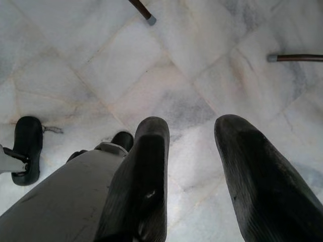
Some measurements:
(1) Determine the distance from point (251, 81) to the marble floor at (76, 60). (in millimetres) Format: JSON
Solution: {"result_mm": 560}
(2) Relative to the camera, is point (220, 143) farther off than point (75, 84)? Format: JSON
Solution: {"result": false}
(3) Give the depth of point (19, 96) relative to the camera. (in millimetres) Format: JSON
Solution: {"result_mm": 587}
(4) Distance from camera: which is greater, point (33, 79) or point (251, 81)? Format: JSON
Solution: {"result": "point (251, 81)"}
